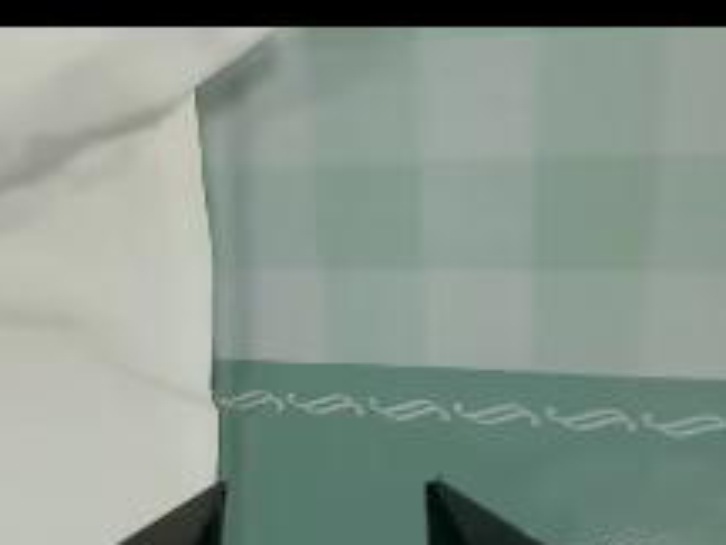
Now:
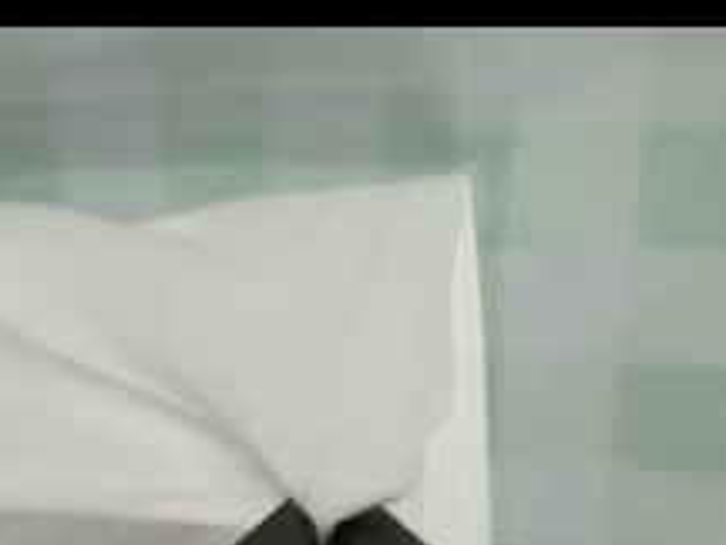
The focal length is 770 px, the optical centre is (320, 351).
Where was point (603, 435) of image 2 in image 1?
[527, 244]
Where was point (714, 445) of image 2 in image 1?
[633, 248]
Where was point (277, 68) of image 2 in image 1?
out of view
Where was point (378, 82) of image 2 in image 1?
out of view
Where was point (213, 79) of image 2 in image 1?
out of view
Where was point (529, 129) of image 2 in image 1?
out of view
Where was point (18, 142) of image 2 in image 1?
out of view
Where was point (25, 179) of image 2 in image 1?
out of view
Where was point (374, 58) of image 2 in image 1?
out of view
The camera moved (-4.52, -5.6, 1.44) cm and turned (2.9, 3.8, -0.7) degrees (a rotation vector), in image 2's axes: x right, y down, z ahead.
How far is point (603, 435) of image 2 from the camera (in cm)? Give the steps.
Match in image 1: (527, 244)
Lens distortion: small
Corrected for the turn = (527, 244) rotated by (-2.9, -3.8, 0.7) degrees = (473, 287)
Disparity in y = 287 − 435 = -148 px
Pixels from centre = 287 − 351 = -64 px
Depth = (focal length × move down − pixels from centre × move ahead) ÷ disparity = (770 × (-5.6) − (-64) × 1.44) ÷ (-148) = (-4312 − (-92.16)) ÷ (-148) = -4219.84 ÷ (-148) = 28.5 cm
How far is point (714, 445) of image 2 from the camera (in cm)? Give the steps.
Match in image 1: (633, 248)
Lens distortion: small
Corrected for the turn = (633, 248) rotated by (-2.9, -3.8, 0.7) degrees = (574, 293)
Disparity in y = 293 − 445 = -152 px
Pixels from centre = 293 − 351 = -58 px
Depth = (focal length × move down − pixels from centre × move ahead) ÷ disparity = (770 × (-5.6) − (-58) × 1.44) ÷ (-152) = (-4312 − (-83.52)) ÷ (-152) = -4228.48 ÷ (-152) = 27.8 cm
